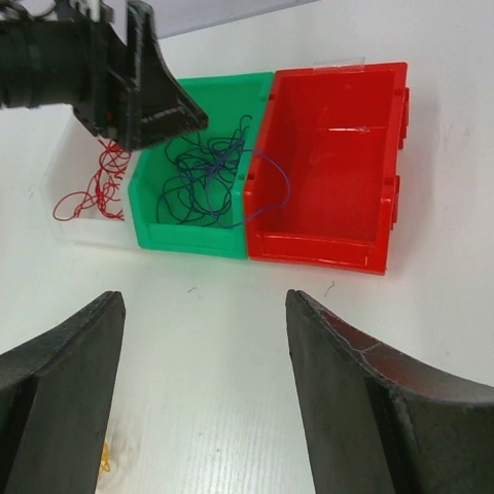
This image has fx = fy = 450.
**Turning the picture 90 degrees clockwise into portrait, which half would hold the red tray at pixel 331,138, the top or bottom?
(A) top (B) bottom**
(B)

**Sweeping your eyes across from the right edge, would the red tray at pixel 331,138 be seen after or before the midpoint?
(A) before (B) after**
(A)

